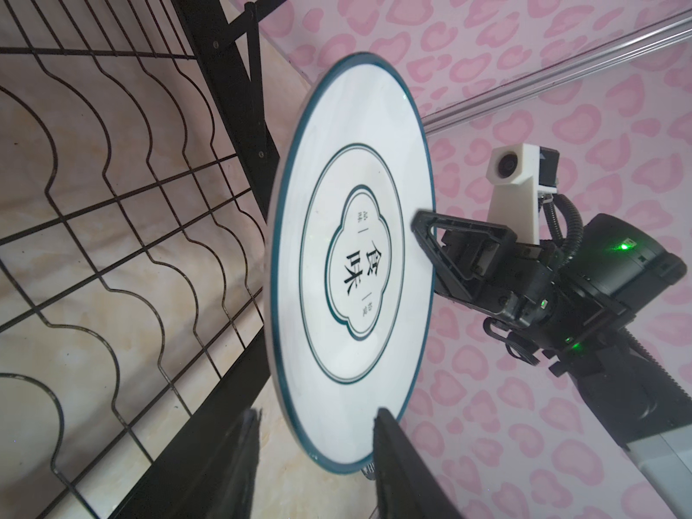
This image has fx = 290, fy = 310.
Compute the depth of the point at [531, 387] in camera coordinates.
62.4 cm
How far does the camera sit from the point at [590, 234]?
27.5 cm
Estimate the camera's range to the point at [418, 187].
23.0 cm
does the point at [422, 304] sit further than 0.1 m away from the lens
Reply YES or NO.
YES
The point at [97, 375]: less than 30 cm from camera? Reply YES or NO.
YES
